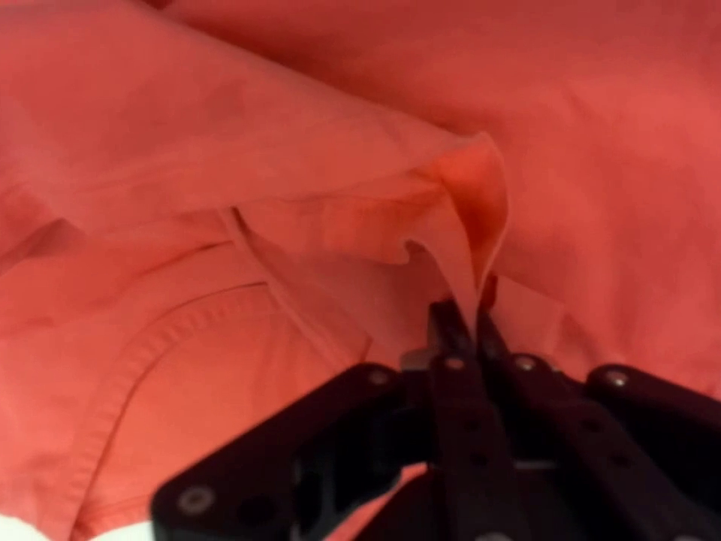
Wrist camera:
> Need the farther of the surface at (x=358, y=350) and the surface at (x=645, y=474) from the camera.
The surface at (x=358, y=350), it's more distant.
> What's the camera's distance to the surface at (x=19, y=111) (inches)?
The surface at (x=19, y=111) sits about 5.6 in away.
> Pick the farther one: the surface at (x=484, y=346) or the surface at (x=474, y=430).
I'd go with the surface at (x=484, y=346).
> Between the surface at (x=333, y=292) and the surface at (x=4, y=146), which is at greater depth?
The surface at (x=333, y=292).
> Give an estimate of the distance between the surface at (x=358, y=350) and the surface at (x=19, y=111). Give it in inches.
roughly 5.2 in
> Find the real distance, not the image one, between the surface at (x=645, y=474) and the surface at (x=333, y=292). Give it in inches.
About 5.0 in.
